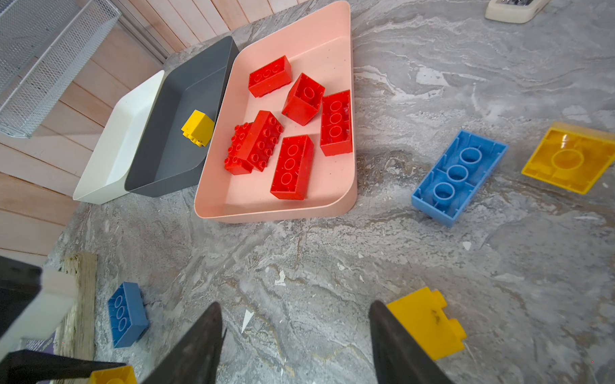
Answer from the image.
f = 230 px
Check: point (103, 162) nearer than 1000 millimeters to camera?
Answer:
yep
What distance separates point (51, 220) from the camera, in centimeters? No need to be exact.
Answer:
I'd estimate 52 centimeters.
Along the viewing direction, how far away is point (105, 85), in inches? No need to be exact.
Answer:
Looks like 23 inches.
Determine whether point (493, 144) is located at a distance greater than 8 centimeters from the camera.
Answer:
yep
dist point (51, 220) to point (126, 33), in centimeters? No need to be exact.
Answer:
Just about 51 centimeters.
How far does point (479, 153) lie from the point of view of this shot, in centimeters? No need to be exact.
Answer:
About 17 centimeters.
